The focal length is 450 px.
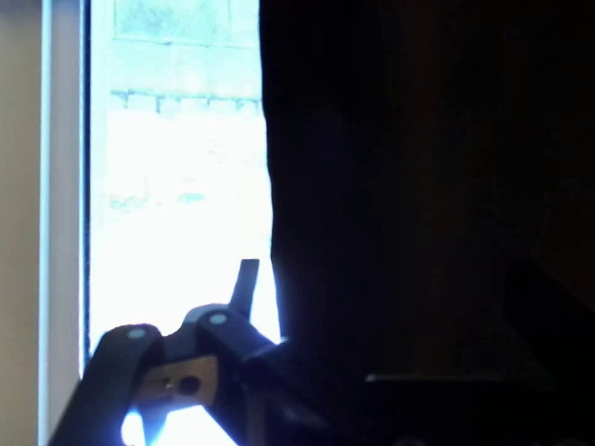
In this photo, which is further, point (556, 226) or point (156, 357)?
point (556, 226)

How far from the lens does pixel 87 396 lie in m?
0.087

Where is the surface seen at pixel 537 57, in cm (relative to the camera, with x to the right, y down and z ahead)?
(12.7, -8.8, 24.2)

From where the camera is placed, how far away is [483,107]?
242 mm

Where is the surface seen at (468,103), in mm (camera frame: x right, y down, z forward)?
(91, -63, 241)

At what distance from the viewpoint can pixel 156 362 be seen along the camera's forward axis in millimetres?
103

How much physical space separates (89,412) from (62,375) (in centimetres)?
19.0

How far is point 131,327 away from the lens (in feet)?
0.354

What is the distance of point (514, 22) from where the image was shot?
9.37 inches

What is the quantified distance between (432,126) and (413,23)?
0.172ft

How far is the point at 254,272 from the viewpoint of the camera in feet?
0.466

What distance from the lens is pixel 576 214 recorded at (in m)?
0.251

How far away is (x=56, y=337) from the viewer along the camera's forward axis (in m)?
0.243

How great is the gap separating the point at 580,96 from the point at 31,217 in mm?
295

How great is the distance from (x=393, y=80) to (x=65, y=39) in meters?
0.177

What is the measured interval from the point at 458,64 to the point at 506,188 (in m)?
0.071

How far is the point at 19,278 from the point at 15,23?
0.129m

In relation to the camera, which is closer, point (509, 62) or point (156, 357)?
point (156, 357)

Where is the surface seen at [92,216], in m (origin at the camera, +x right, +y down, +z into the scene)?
(-0.119, -0.004, 0.264)

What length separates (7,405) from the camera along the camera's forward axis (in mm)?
225
